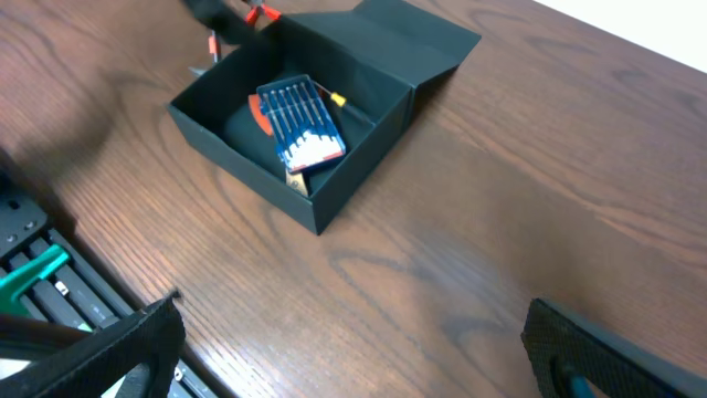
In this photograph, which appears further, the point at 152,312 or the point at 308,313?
the point at 308,313

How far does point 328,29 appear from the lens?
459mm

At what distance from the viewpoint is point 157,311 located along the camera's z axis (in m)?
0.084

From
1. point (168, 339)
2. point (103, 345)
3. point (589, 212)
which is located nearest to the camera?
point (103, 345)

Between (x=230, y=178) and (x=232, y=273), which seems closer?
(x=232, y=273)

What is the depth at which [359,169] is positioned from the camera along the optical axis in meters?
0.386

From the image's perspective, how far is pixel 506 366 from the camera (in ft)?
1.095

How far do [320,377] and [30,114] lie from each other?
0.496 metres

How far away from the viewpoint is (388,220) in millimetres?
403

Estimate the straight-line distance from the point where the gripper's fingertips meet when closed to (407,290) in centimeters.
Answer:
28.4

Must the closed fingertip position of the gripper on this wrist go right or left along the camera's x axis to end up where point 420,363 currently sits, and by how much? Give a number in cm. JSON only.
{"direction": "right", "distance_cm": 6.6}

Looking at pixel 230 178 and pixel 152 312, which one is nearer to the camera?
pixel 152 312

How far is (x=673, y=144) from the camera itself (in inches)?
18.33

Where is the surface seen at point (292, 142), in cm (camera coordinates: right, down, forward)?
(-6.7, -6.4, 41.5)

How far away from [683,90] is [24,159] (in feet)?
2.909

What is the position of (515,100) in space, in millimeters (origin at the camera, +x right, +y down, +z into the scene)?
(230, -135, 496)

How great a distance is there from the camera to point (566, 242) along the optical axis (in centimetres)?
39.5

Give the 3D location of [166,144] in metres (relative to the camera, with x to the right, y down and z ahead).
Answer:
(-0.230, -0.066, 0.445)

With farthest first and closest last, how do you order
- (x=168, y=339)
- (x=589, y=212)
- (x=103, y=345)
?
1. (x=589, y=212)
2. (x=168, y=339)
3. (x=103, y=345)

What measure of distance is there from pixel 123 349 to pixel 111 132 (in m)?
0.474

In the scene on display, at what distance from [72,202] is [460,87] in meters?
0.507

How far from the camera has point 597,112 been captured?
48.9 centimetres

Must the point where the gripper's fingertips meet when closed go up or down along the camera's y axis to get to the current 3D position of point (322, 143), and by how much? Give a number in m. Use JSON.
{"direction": "up", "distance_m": 0.098}

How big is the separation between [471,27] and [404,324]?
47.4 cm

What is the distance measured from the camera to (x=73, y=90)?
48.5 cm

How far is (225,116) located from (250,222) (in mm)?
149

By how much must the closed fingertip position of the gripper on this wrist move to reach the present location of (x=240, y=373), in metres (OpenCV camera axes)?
(-0.100, 0.126, 0.231)
